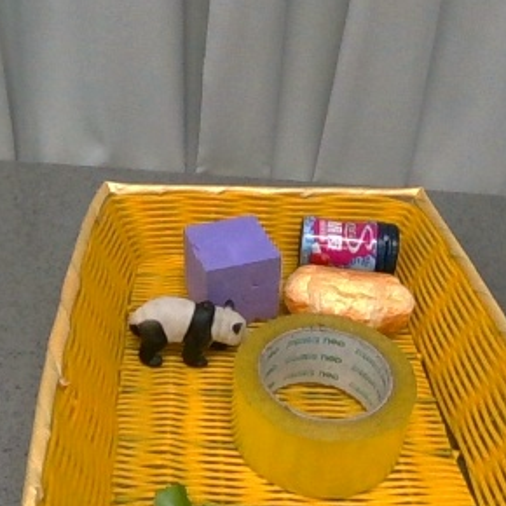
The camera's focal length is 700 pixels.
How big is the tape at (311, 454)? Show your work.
True span ≈ 11.8 cm
Opposite edges: (291, 491), (344, 317)
Span in pixels = √((344 - 291)² + (491 - 317)²) = 182 px
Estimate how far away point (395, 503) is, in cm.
40.2
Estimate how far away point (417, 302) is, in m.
0.536
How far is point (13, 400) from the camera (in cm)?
46.5
